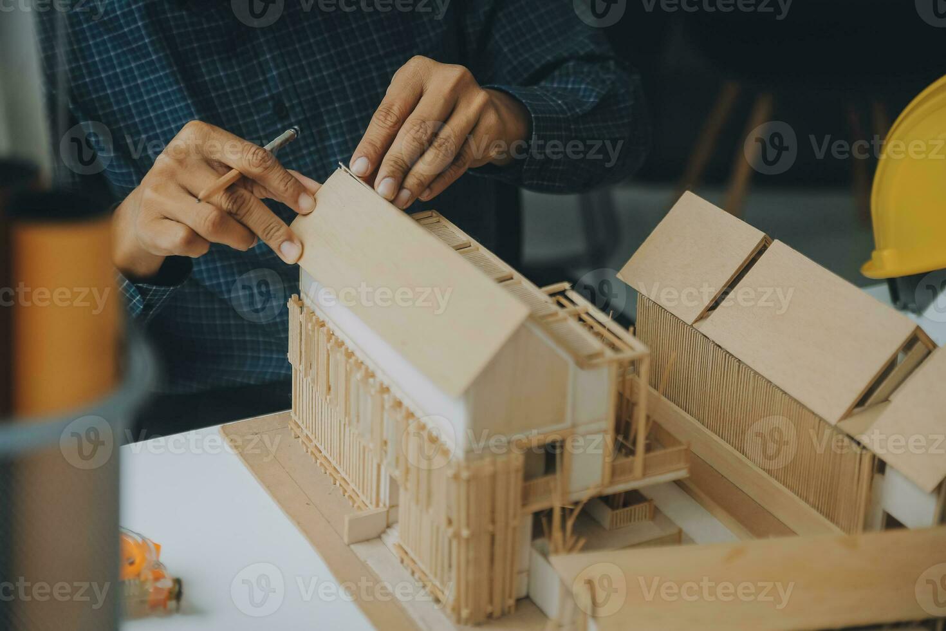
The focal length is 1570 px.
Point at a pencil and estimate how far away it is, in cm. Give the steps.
Location: (237, 174)
Edges: (197, 201), (298, 129)
Size in pixels = √((298 - 197)² + (201 - 129)²) = 124 px
Physical size ≈ 8.9 cm
Depth = focal length · physical size / size in pixels = 1570 · 8.9 / 124 = 112.7 cm
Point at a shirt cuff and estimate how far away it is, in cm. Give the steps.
Location: (539, 139)
Edges: (523, 185), (547, 89)
Size in pixels = √((547 - 523)² + (185 - 89)²) = 99 px
Physical size ≈ 8.8 cm
Depth = focal length · physical size / size in pixels = 1570 · 8.8 / 99 = 139.6 cm
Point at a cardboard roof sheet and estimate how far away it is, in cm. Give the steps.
Location: (410, 268)
Edges: (316, 203), (492, 357)
Size in pixels = √((492 - 316)² + (357 - 203)²) = 234 px
Physical size ≈ 15.1 cm
Depth = focal length · physical size / size in pixels = 1570 · 15.1 / 234 = 101.3 cm
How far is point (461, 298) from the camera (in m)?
0.979
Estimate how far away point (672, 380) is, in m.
1.181
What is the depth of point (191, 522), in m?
1.096
